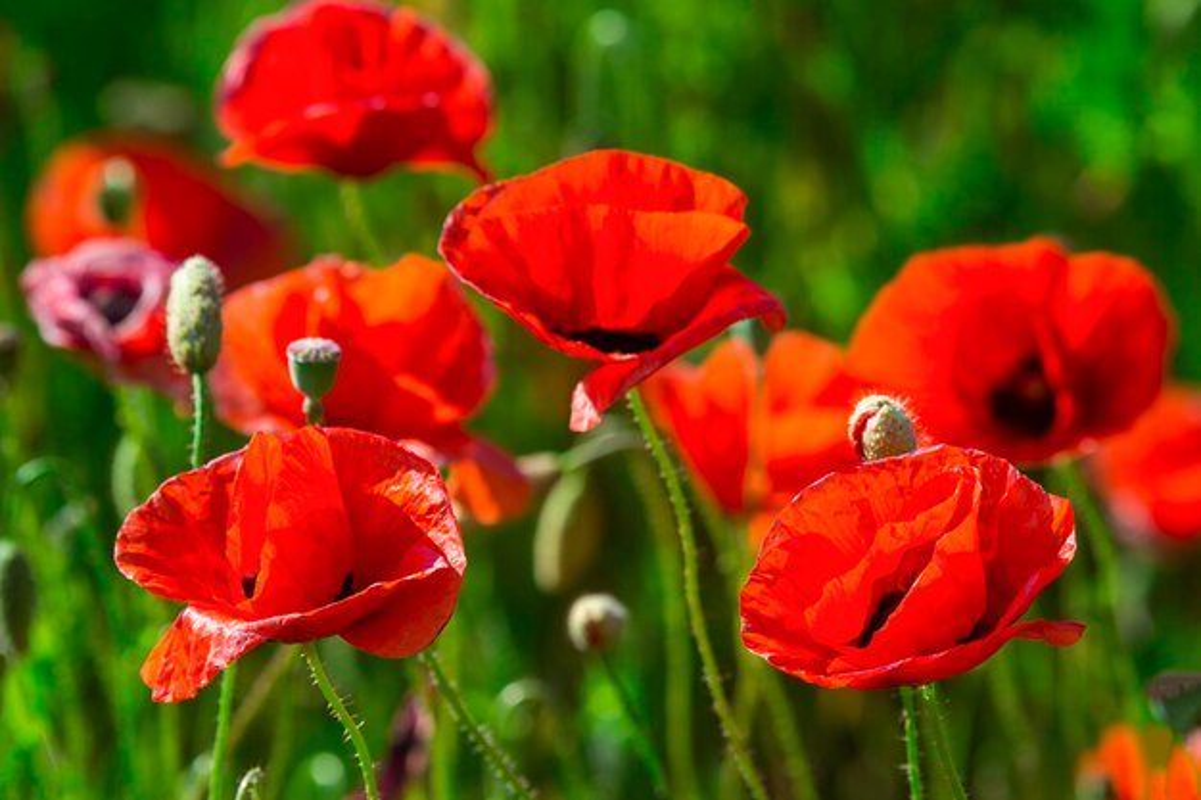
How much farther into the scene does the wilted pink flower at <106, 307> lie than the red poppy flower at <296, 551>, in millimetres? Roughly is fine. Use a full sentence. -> The additional distance from the camera to the wilted pink flower at <106, 307>, beyond the red poppy flower at <296, 551>, is 168 millimeters.
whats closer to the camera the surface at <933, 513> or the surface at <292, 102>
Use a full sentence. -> Comparing the surface at <933, 513> with the surface at <292, 102>, the nearer to the camera is the surface at <933, 513>.
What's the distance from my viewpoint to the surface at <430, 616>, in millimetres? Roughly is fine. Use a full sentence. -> The surface at <430, 616> is at a depth of 575 millimeters.
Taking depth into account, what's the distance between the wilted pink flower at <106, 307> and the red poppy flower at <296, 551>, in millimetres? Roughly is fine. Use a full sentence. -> In the real scene, the wilted pink flower at <106, 307> and the red poppy flower at <296, 551> are separated by 183 millimeters, point to point.
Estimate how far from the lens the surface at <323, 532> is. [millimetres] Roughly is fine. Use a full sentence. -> The distance between the lens and the surface at <323, 532> is 597 millimeters.
